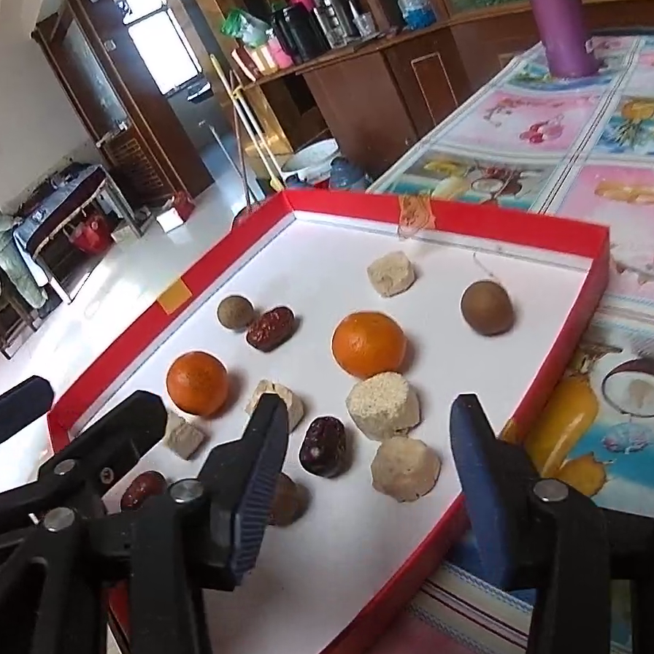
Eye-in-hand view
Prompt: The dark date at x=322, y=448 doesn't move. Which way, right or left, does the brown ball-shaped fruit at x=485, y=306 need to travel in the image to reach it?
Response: left

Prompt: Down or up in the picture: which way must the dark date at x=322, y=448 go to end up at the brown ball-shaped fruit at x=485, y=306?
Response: up

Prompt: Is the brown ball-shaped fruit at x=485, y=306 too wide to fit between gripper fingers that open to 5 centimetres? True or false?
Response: False

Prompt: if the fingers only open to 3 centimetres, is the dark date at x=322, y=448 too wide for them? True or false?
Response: False

